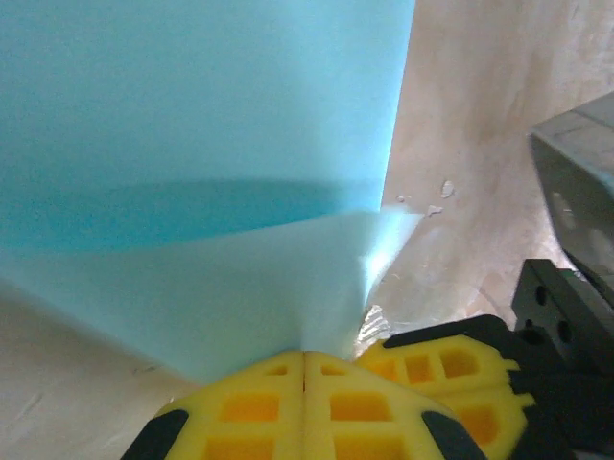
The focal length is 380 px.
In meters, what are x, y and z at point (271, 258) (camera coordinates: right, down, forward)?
(-0.007, 0.006, 0.089)

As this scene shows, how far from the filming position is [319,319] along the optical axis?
0.106 meters

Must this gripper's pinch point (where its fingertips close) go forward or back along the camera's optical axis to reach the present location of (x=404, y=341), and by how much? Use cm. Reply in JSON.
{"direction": "forward", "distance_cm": 3.2}

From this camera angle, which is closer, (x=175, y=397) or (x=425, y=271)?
(x=175, y=397)

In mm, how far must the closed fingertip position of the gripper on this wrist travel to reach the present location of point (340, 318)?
25

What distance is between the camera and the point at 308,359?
0.085 meters

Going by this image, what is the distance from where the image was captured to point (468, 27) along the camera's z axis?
0.119 meters

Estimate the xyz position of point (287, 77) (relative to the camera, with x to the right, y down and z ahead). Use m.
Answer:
(-0.003, -0.032, 0.078)

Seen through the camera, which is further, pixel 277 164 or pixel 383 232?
pixel 383 232

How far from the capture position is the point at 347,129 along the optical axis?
3.74 inches

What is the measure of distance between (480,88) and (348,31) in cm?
7.5

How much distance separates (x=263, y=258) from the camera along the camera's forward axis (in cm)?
8.8

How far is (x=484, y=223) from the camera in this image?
7.01 inches

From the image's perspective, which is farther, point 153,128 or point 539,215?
point 539,215

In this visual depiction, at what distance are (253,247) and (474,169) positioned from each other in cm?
11.0

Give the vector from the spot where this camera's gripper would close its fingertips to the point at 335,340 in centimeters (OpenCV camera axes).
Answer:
(1.0, -0.1, 2.2)

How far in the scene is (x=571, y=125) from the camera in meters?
0.080

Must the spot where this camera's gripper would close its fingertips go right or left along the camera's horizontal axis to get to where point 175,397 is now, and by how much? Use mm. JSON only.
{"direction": "left", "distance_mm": 29}

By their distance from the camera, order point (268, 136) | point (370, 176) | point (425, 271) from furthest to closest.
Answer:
1. point (425, 271)
2. point (370, 176)
3. point (268, 136)

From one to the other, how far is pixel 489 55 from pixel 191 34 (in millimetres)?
116

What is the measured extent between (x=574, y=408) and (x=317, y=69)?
100 millimetres

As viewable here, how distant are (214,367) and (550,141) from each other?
0.090 m

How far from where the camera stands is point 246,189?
79 millimetres

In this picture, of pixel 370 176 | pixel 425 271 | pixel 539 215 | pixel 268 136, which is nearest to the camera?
pixel 268 136

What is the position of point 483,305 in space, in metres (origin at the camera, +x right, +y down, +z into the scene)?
(0.105, 0.042, 0.217)

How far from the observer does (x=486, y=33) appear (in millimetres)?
127

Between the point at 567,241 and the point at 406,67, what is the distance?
66 mm
